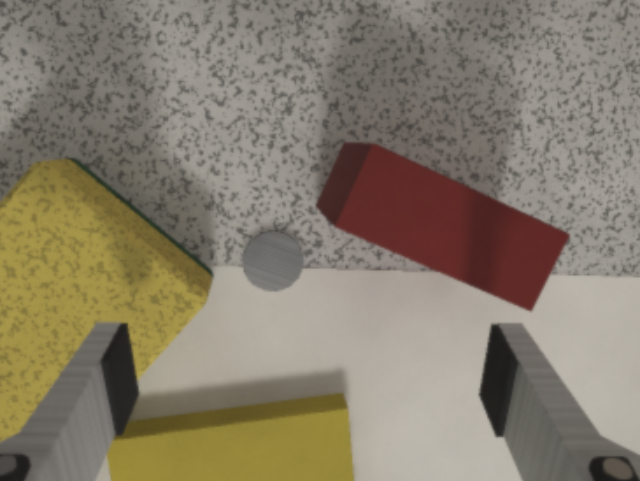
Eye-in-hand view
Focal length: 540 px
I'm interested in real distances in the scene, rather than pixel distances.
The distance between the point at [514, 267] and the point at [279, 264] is 0.08m.
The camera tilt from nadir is 13°.
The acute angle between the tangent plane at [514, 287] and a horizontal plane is 0°.
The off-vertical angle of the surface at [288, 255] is 90°.
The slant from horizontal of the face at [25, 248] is 0°.
